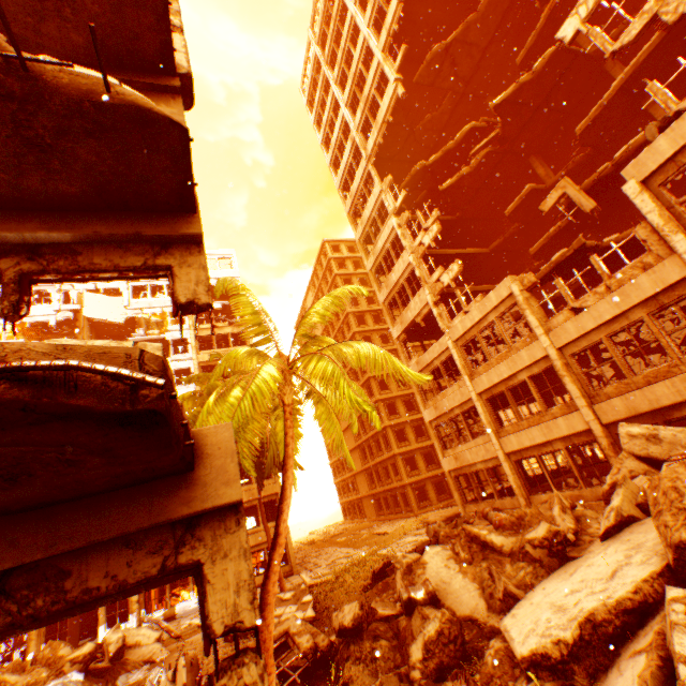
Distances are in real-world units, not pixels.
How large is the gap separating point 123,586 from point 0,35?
4.33 m

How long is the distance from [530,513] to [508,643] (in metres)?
4.87

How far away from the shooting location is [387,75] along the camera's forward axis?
21.0 meters

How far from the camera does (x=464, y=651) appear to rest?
711 cm

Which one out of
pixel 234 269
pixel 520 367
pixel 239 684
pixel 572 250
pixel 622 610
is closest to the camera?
pixel 239 684

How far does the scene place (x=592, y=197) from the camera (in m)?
16.0

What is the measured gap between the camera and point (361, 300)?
4591 centimetres

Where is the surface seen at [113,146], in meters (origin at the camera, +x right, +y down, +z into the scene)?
(-2.17, -1.85, 3.23)

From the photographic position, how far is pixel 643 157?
393 inches

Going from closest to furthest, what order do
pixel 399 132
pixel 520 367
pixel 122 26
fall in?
pixel 122 26
pixel 520 367
pixel 399 132

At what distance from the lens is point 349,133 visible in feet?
95.9

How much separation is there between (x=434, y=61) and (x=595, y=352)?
18.9 meters

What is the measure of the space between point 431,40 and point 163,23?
79.2 feet

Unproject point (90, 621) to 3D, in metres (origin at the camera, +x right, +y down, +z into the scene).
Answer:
(-19.55, 21.54, 26.56)

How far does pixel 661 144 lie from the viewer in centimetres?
957

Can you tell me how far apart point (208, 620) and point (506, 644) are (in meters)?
6.65

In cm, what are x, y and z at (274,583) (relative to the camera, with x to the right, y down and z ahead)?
(-140, 495, 706)

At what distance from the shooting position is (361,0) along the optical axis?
76.8 ft

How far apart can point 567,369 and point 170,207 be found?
1386 centimetres

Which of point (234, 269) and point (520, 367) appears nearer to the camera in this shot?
point (520, 367)

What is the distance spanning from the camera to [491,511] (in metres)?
15.2

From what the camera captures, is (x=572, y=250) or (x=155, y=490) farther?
(x=572, y=250)

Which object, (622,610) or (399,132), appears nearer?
(622,610)
